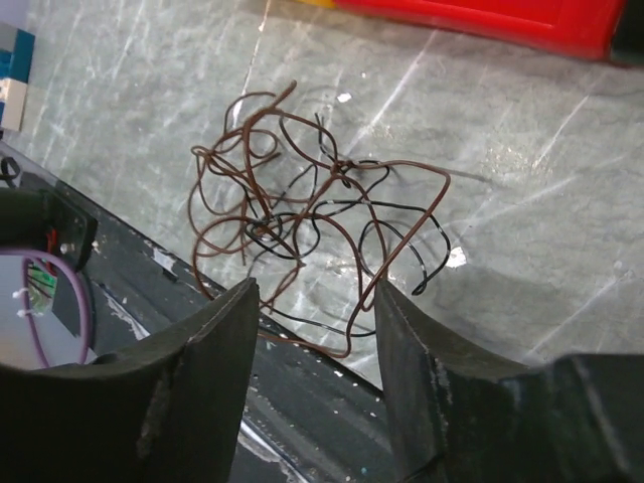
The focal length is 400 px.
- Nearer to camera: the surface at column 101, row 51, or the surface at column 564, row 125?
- the surface at column 564, row 125
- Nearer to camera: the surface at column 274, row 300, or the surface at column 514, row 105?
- the surface at column 514, row 105
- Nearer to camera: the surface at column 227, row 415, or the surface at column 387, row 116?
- the surface at column 227, row 415
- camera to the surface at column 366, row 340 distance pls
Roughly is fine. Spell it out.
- twenty centimetres
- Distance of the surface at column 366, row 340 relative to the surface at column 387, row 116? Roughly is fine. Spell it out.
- eleven centimetres
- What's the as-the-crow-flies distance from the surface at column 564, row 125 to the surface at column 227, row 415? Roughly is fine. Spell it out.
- sixteen centimetres
